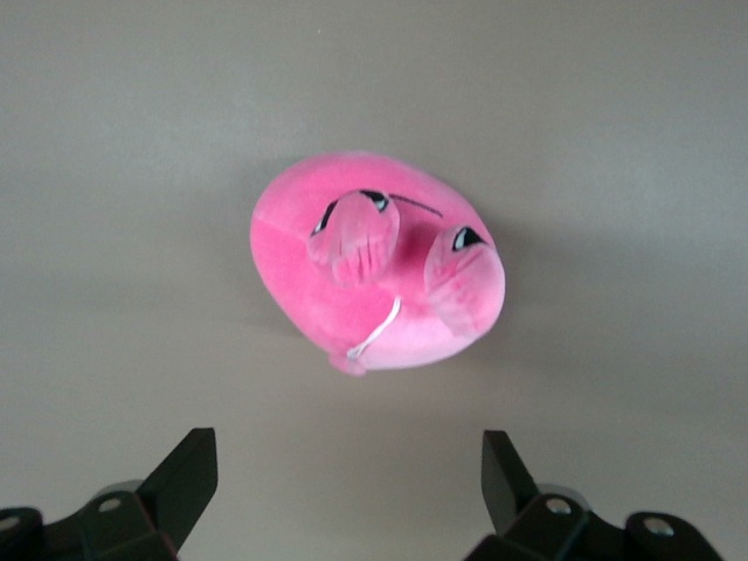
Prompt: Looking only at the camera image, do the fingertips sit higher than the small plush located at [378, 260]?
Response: no

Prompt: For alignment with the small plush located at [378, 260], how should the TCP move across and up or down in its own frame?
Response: 1.0 cm right, 7.0 cm up

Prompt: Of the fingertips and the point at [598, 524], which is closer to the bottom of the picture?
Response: the point at [598, 524]

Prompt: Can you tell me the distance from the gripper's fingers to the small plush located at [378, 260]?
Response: approx. 9.0 cm

